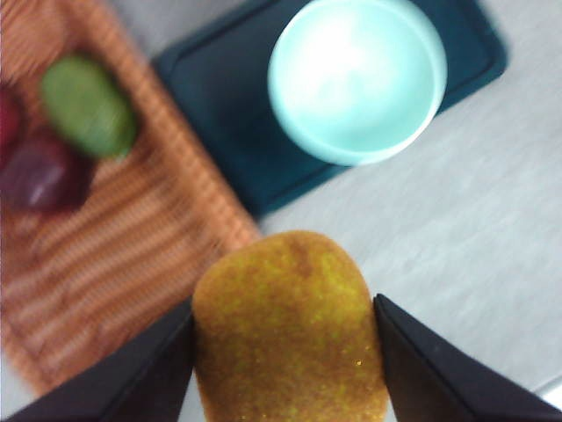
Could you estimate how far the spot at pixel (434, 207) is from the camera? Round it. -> 14 inches
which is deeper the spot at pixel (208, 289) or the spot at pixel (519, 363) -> the spot at pixel (519, 363)
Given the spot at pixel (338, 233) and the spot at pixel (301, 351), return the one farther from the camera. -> the spot at pixel (338, 233)
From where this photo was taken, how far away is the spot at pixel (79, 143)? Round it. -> 11 inches
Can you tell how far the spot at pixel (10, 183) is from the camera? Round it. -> 11 inches
